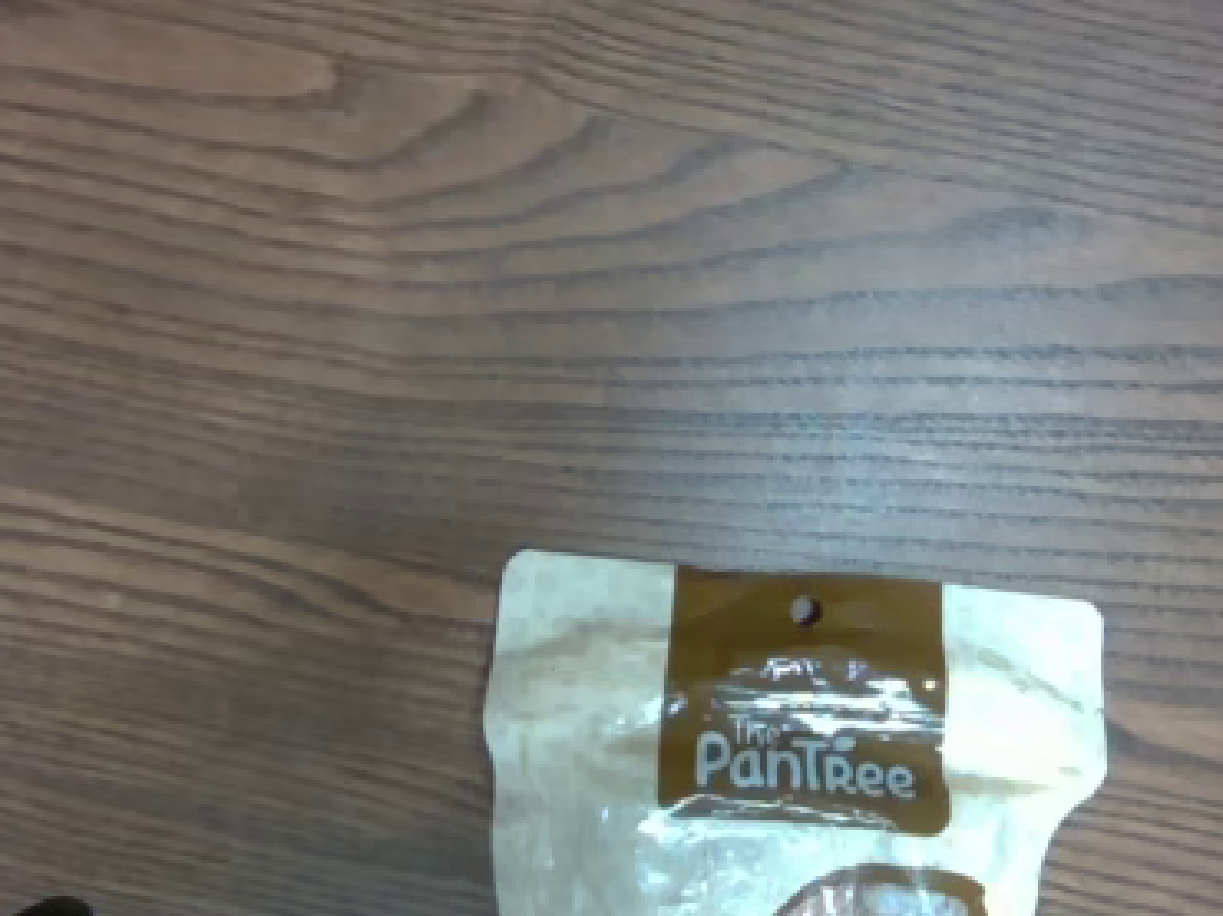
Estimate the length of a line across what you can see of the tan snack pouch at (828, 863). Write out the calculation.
True span ≈ 13.9 cm
Edges: (497, 863), (1039, 863)
Apparent span = 1039 − 497 = 542 px
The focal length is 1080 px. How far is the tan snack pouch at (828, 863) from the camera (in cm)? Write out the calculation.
Depth = focal length × true span ÷ apparent span = 1080 × 13.9 ÷ 542 = 27.7 cm
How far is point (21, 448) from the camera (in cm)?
27.1
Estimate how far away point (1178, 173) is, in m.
0.273
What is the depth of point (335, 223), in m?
0.270
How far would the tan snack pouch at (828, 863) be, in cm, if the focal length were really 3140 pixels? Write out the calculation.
Depth = focal length × true span ÷ apparent span = 3140 × 13.9 ÷ 542 = 80.5 cm
